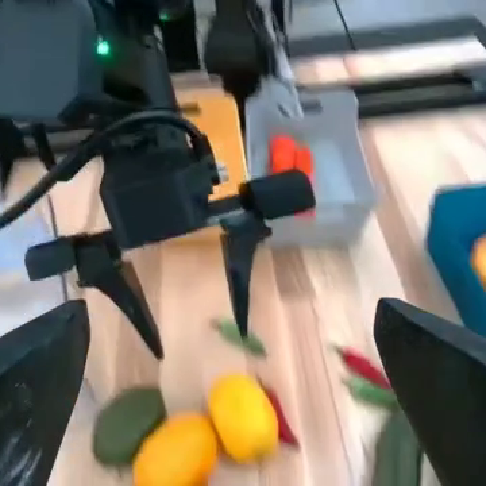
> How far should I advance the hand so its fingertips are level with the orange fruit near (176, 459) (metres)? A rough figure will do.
0.17 m
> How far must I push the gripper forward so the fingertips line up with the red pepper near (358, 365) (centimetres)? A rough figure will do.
26 cm
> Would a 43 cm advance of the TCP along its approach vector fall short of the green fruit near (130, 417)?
No
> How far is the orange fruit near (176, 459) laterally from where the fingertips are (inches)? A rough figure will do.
Left: 1 in
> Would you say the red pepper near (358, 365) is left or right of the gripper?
Right
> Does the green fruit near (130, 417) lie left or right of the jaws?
Left
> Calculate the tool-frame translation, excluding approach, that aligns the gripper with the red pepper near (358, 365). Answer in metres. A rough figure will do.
Right: 0.15 m, down: 0.20 m
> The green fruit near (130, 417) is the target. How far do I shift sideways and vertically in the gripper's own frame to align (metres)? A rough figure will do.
Left: 0.07 m, down: 0.22 m
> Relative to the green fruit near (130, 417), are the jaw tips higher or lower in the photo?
Higher
